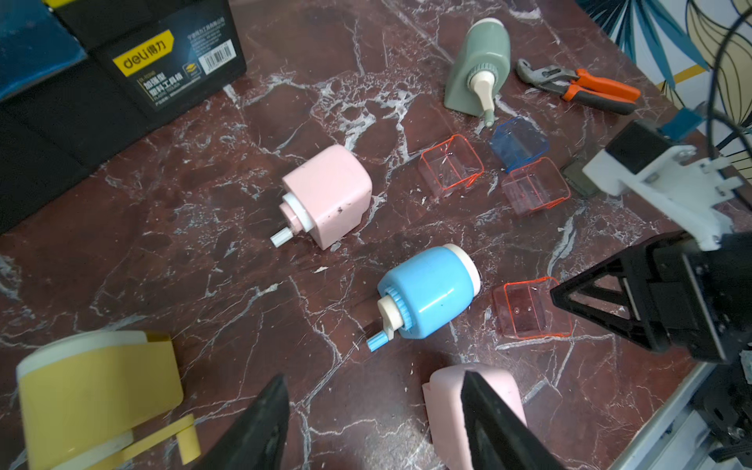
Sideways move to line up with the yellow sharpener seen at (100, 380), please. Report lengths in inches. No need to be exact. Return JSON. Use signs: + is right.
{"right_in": -7}
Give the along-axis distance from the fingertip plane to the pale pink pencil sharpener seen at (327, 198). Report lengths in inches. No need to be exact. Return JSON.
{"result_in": 6}
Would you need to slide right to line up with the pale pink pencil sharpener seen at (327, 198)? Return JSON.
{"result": false}
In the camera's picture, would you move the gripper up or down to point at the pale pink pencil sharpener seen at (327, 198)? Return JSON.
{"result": "up"}
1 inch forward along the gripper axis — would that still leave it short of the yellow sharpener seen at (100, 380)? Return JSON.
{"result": true}
